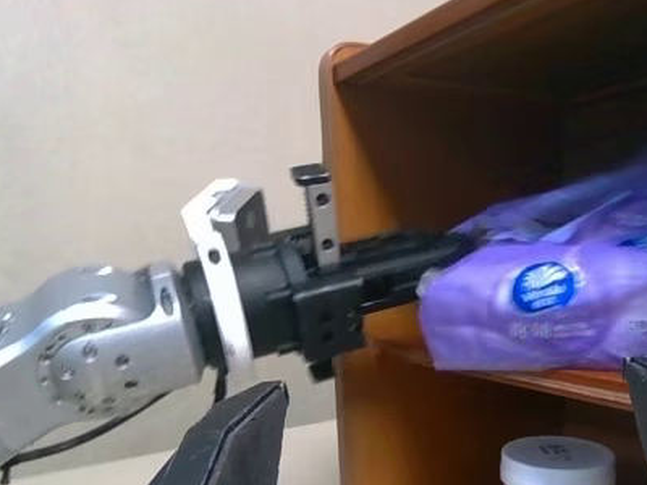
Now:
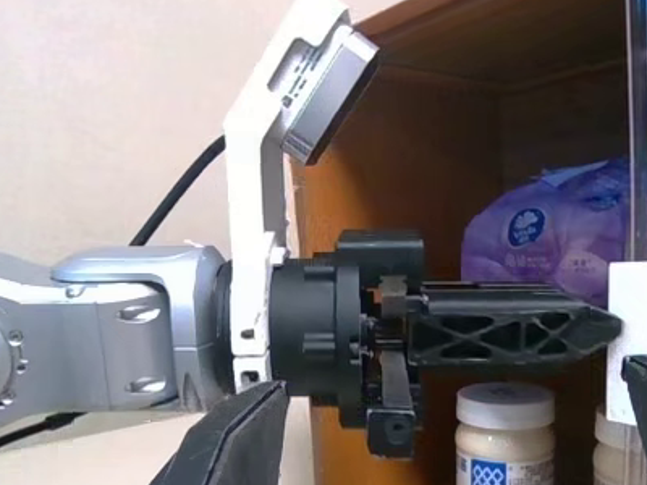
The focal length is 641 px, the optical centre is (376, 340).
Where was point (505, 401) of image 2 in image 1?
[557, 465]
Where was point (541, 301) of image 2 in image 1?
moved
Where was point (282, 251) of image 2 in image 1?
moved
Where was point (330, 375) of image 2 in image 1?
moved
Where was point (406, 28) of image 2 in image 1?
[448, 36]
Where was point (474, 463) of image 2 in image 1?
out of view
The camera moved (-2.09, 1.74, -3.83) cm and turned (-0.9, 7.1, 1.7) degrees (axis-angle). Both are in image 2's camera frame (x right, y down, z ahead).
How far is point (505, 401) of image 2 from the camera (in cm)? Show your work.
Same point in image 1: (557, 465)
Lens distortion: small
Without the rotation = (557, 465) rotated by (0.9, -7.1, -1.7) degrees = (477, 447)
Parallax in y = 447 - 401 = 46 px
Pixels from centre = 447 - 340 = 107 px
Depth = (focal length * move down - pixels from centre * move ahead) / parallax = (641 * 1.74 - 107 * (-3.83)) / 46 = (1115.34 - (-409.81)) / 46 = 1525.15 / 46 = 33.2 cm
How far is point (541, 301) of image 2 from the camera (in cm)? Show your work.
Same point in image 1: it moved, so can't triangulate
Depth: about 21.2 cm
